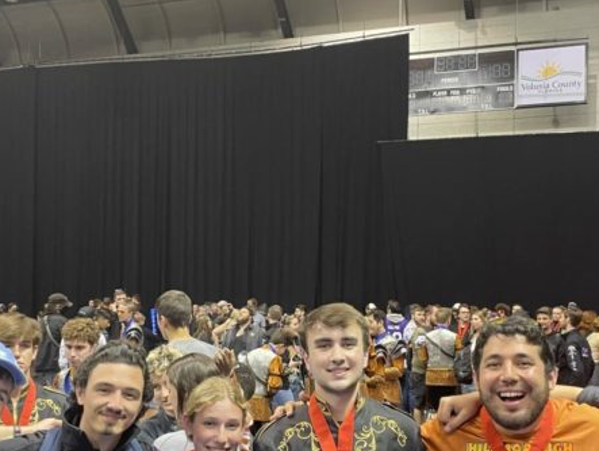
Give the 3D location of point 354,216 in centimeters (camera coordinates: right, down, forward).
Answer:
(103, -16, 1483)

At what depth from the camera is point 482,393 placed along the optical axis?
6.90 feet

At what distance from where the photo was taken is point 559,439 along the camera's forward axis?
2072mm

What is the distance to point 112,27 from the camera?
17950 millimetres

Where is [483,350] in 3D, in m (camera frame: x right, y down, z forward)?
(0.50, 0.34, 2.12)

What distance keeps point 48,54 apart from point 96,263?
535 cm

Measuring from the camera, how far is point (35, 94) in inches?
675

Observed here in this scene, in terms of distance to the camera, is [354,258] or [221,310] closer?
[221,310]

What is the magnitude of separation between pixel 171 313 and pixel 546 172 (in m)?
10.1

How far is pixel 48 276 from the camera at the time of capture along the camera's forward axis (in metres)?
17.1

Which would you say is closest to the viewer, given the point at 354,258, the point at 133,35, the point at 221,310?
the point at 221,310

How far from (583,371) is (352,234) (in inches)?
271

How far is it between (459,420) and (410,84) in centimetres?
1358

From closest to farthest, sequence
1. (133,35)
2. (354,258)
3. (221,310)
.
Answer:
(221,310)
(354,258)
(133,35)

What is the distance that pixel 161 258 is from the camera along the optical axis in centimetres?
1642

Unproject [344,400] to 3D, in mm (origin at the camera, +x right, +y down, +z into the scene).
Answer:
(127, 499, 2221)

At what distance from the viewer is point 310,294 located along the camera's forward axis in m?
15.0

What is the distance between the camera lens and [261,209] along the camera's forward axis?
15.7m

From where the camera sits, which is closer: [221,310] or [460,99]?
[221,310]

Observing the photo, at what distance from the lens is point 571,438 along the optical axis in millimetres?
2074

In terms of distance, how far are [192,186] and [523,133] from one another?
6.57 meters

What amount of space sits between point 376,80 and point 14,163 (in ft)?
27.0

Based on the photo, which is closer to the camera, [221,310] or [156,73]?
[221,310]
